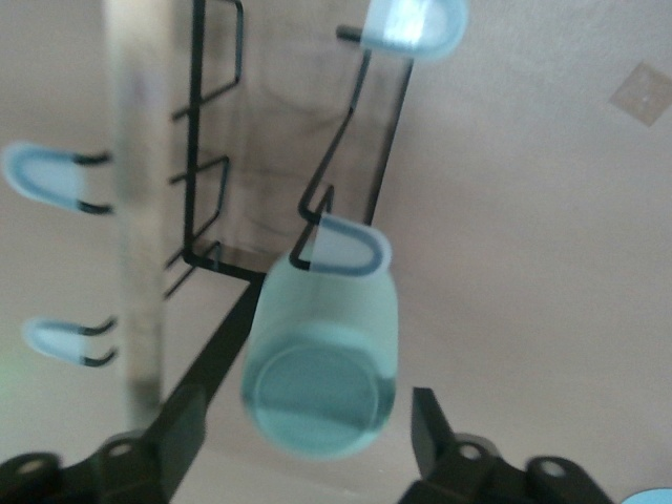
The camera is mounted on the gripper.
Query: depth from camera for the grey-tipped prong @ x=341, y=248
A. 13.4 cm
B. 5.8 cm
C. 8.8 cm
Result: A.
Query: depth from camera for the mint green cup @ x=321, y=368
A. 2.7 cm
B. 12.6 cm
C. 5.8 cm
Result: B.
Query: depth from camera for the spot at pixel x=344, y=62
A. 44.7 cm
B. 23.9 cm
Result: B.
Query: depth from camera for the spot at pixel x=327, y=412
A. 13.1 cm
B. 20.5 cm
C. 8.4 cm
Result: A.
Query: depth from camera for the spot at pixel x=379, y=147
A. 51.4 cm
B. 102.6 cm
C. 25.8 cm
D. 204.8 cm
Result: C.
